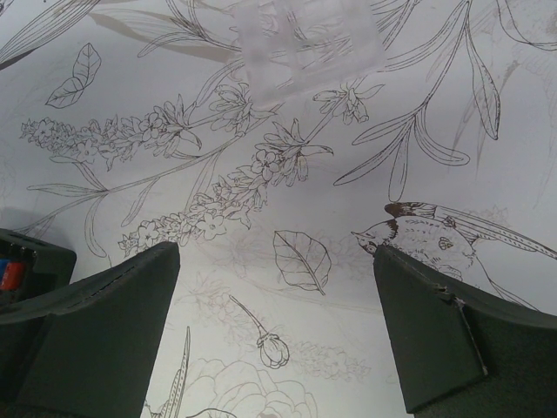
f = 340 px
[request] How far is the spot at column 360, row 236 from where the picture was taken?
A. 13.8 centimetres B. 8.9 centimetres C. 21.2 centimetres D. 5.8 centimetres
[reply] C. 21.2 centimetres
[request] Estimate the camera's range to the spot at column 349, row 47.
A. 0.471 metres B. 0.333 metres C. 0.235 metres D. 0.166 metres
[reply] C. 0.235 metres
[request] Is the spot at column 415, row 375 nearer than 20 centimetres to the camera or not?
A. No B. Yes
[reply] B. Yes
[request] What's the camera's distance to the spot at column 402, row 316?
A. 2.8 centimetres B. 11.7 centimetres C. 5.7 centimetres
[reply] B. 11.7 centimetres
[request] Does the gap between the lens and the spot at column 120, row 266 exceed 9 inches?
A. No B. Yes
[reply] A. No
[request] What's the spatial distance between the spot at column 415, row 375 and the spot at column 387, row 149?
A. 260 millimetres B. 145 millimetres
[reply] B. 145 millimetres
